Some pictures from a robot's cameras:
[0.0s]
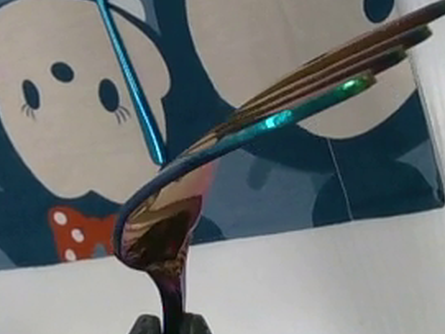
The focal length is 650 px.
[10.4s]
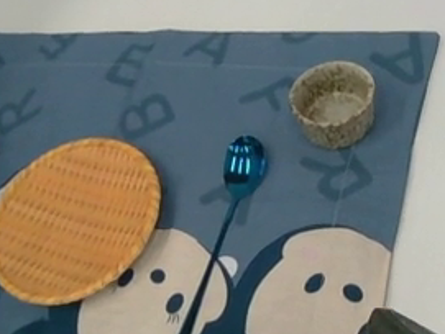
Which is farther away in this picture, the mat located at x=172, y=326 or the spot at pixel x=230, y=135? the spot at pixel x=230, y=135
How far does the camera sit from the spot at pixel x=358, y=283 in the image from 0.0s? 36.2 centimeters
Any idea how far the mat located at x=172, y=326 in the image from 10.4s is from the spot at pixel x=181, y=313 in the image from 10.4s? 1.3 centimeters
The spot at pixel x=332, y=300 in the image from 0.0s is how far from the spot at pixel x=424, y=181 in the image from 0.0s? 9.6 centimeters
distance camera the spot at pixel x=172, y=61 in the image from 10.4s 69.9 centimeters
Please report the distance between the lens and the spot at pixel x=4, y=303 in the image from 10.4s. 57.7 centimeters
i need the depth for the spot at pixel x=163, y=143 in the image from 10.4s 63.4 centimeters
